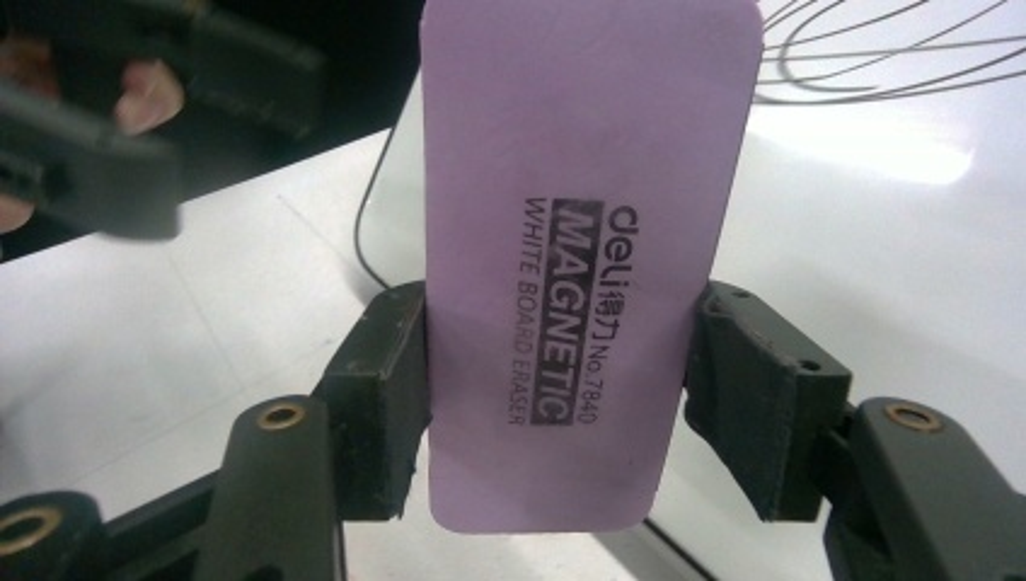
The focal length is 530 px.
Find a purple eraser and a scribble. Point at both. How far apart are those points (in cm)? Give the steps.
Purple eraser: at (589, 93), depth ≈ 7.5 cm
Scribble: at (865, 52), depth ≈ 15.9 cm
Offset across the image ≈ 10.6 cm
Depth offset = 15.9 − 7.5 = 8.4 cm
Distance = √(offset across the image² + depth offset²) = √(10.6² + 8.4²) = 13.5 cm
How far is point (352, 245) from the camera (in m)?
0.38
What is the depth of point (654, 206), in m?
0.08
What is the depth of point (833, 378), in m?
0.07
